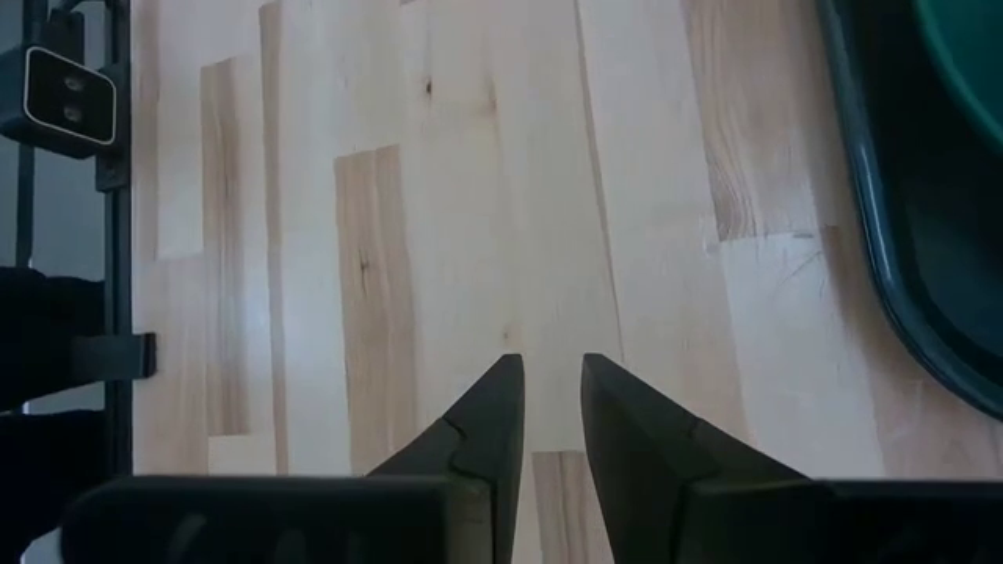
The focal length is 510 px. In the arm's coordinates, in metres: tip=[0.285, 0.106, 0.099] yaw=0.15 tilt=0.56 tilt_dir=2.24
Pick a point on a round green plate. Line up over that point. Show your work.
Round green plate: at (974, 54)
Going straight down, the gripper lands at: (606, 360)
Offset right in the image ≈ 0.127 m
Offset up in the image ≈ 0.106 m
Image right, in the arm's axes = (cos(yaw), sin(yaw)) = (cos(0.15), sin(0.15)) = (0.989, 0.149)
Image up, in the arm's axes = (-sin(yaw), cos(yaw)) = (-0.149, 0.989)
Move = offset right × image right + offset up × image up = 0.127 × (0.989, 0.149) + 0.106 × (-0.149, 0.989) = (0.110, 0.124) m
Goal = tip + move = (0.285, 0.106) + (0.110, 0.124) = (0.395, 0.230) m
Length of the move = √(0.110² + 0.124²) = 0.166 m
Lined up before the move (within 0.02 m)? 0.166 ≥ 0.02, so no
